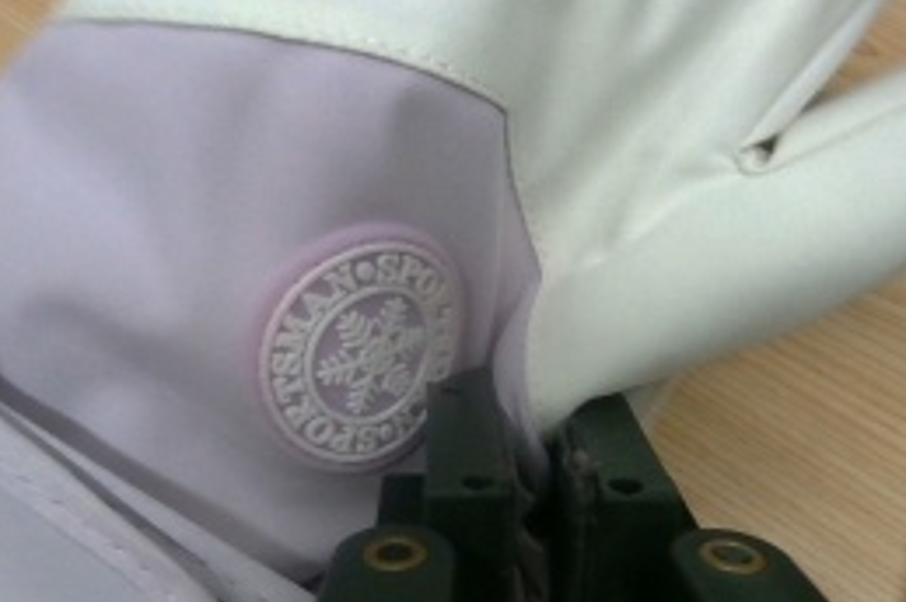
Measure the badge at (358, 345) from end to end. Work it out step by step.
Real size: about 2.5 cm
Edge pixels: (305, 447), (411, 246)
Size in pixels = sqrt((411 - 305)^2 + (447 - 246)^2) = 227 px
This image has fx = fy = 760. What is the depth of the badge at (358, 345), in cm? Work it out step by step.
Depth = focal length * real size / size in pixels = 760 * 2.5 / 227 = 8.4 cm
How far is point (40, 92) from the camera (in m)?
0.068
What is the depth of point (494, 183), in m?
0.082
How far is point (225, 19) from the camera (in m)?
0.067
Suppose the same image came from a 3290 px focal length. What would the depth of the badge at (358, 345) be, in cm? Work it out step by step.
Depth = focal length * real size / size in pixels = 3290 * 2.5 / 227 = 36.2 cm
